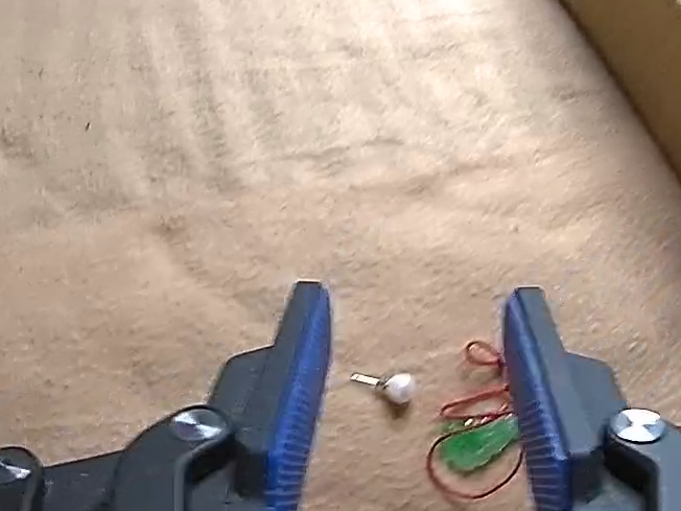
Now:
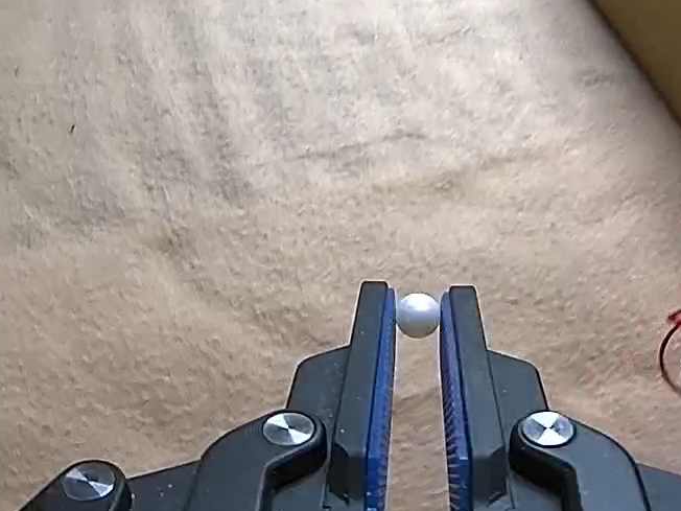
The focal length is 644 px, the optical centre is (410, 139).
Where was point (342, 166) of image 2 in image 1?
[324, 167]
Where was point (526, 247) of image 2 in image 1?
[489, 246]
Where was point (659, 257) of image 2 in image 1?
[620, 261]
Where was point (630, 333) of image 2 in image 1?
[586, 330]
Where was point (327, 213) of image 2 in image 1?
[307, 208]
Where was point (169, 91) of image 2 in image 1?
[174, 95]
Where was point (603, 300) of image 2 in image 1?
[559, 298]
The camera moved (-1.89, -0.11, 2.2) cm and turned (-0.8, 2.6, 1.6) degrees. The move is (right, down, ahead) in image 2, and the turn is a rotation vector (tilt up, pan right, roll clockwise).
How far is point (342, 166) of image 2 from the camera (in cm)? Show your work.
In image 1: (324, 167)
Lens distortion: small
Corrected for the turn = (324, 167) rotated by (0.8, -2.6, -1.6) degrees = (295, 161)
Disparity in x = 295 - 342 = -47 px
Pixels from centre = 295 - 410 = -115 px
Depth = (focal length * move right - pixels from centre * move ahead) / disparity = (644 * (-1.89) - (-115) * 2.2) / (-47) = (-1217.16 - (-253)) / (-47) = -964.16 / (-47) = 20.5 cm
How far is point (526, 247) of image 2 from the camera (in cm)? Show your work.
In image 1: (489, 246)
Lens distortion: small
Corrected for the turn = (489, 246) rotated by (0.8, -2.6, -1.6) degrees = (462, 234)
Disparity in x = 462 - 526 = -64 px
Pixels from centre = 462 - 410 = 52 px
Depth = (focal length * move right - pixels from centre * move ahead) / disparity = (644 * (-1.89) - 52 * 2.2) / (-64) = (-1217.16 - 114.4) / (-64) = -1331.56 / (-64) = 20.8 cm
